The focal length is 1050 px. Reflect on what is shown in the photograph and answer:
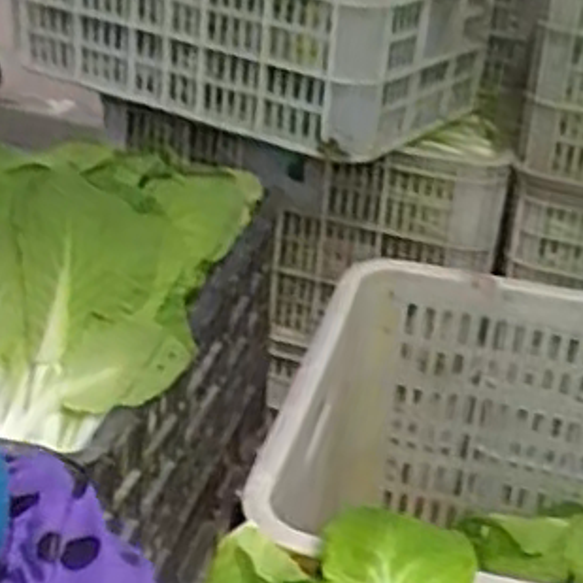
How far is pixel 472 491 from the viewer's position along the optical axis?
3.513 feet

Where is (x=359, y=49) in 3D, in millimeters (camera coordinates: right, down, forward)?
(75, -268, 1165)

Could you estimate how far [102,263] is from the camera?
72.7 centimetres

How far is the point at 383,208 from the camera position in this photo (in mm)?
1371

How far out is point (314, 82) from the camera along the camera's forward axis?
1199 millimetres

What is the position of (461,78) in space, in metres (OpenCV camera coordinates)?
(0.216, -0.272, 1.327)

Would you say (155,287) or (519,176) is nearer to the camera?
(155,287)

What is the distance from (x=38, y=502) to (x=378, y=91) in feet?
3.034

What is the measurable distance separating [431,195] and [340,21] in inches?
11.28

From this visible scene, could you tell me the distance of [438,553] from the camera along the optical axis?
2.088ft

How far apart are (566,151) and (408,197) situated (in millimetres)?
207

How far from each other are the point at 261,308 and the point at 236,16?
0.381 meters

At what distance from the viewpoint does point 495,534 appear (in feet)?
3.209

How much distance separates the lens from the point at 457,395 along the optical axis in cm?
103.3

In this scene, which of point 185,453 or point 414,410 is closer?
point 185,453

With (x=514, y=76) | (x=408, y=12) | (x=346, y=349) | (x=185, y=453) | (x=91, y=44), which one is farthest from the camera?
(x=514, y=76)

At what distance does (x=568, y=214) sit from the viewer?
1.288 meters

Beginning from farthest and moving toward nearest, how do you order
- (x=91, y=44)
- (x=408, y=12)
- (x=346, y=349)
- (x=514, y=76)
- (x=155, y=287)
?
(x=514, y=76) → (x=91, y=44) → (x=408, y=12) → (x=346, y=349) → (x=155, y=287)

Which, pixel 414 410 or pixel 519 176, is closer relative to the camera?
pixel 414 410

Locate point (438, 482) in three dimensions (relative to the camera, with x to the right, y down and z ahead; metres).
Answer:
(0.152, 0.196, 1.078)

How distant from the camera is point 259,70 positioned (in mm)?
1223

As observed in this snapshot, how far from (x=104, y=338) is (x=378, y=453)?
0.421 meters

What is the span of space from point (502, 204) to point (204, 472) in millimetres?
595
